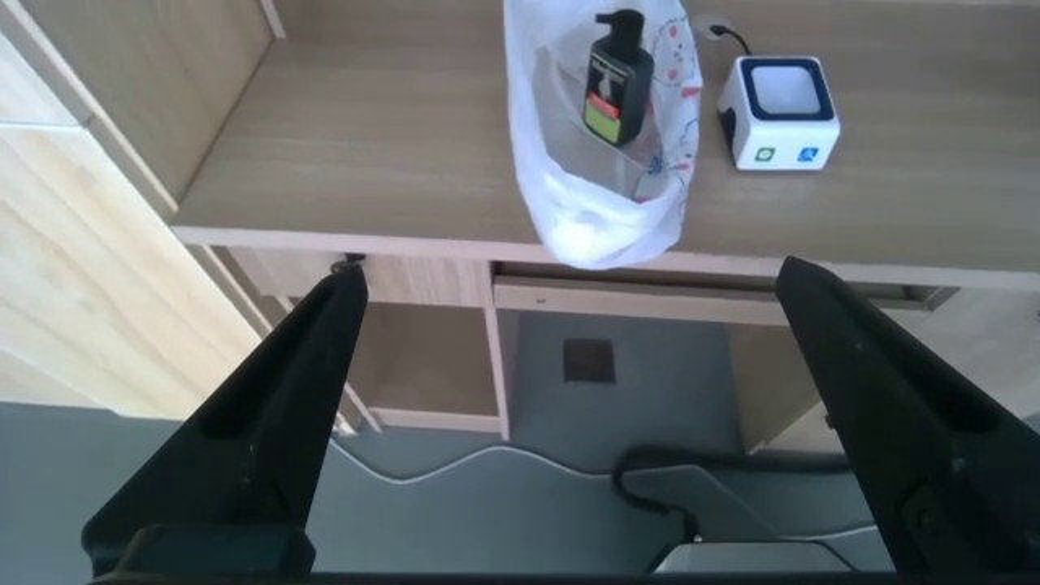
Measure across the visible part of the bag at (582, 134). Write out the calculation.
True size ≈ 17.0 cm
Edge pixels: (511, 134), (697, 134)
Apparent size = 697 - 511 = 186 px
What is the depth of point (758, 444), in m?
1.00
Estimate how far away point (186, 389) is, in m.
0.92
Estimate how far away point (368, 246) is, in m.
0.51
